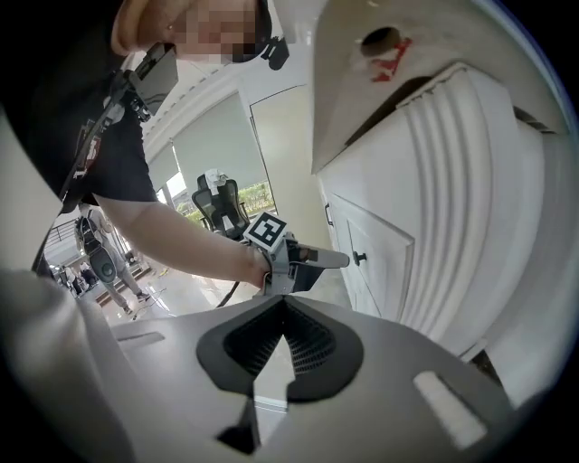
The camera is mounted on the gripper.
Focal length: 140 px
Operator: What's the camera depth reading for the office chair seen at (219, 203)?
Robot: That's 1.43 metres.
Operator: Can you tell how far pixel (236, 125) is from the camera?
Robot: Somewhere near 1.85 metres.
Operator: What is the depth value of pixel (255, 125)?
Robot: I'd say 1.27 metres.
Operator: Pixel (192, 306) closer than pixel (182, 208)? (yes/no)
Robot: yes
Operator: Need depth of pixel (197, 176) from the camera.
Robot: It's 2.25 metres away.
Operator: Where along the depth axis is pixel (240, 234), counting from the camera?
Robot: That's 1.58 metres.
